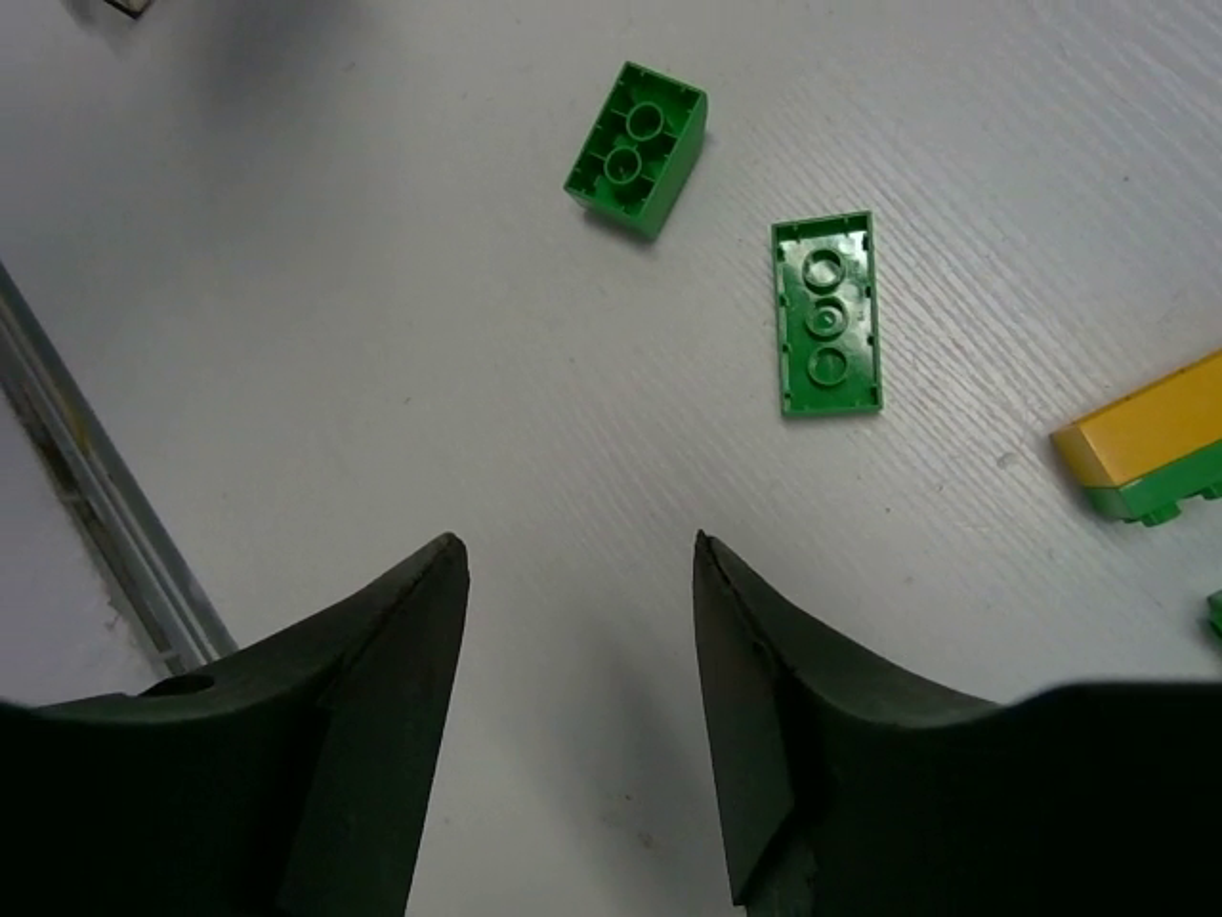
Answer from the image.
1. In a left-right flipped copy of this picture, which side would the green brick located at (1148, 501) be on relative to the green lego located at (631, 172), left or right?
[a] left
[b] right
a
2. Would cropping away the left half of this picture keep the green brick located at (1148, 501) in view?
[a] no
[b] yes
b
